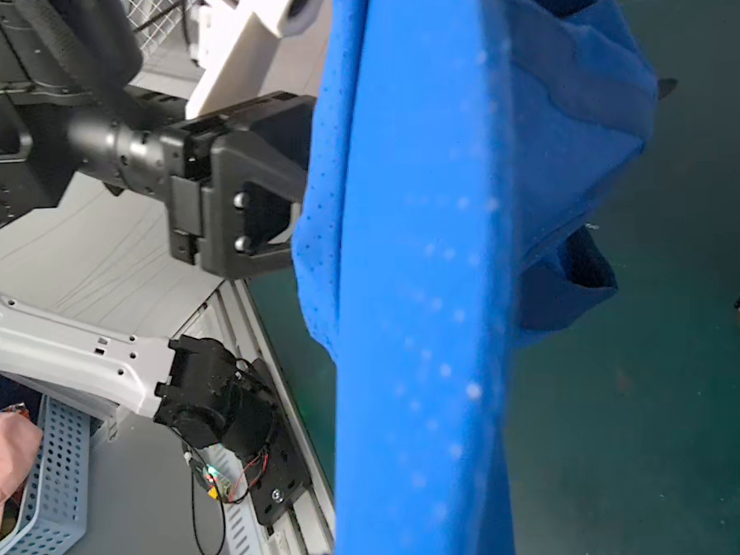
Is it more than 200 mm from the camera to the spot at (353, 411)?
Nope

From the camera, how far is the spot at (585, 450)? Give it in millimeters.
About 427 mm.

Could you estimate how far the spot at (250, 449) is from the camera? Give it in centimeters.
58.2 cm.

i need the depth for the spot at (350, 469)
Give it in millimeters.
The camera is 71 mm from the spot at (350, 469).

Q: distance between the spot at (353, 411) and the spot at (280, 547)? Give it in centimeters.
Around 52.5 cm.

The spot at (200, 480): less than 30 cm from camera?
Nope

